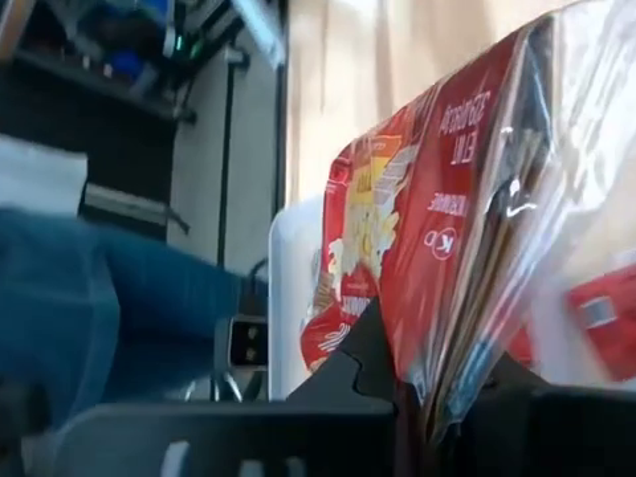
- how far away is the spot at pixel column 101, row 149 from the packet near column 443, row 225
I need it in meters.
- 2.85 m.
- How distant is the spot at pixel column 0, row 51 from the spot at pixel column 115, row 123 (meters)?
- 0.60 m.
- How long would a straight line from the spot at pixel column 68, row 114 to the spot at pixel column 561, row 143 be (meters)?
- 2.88 m.
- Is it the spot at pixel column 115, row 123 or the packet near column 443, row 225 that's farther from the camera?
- The spot at pixel column 115, row 123.
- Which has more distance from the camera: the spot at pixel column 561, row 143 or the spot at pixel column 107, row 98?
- The spot at pixel column 107, row 98.
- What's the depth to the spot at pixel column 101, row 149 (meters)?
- 2.58 m.
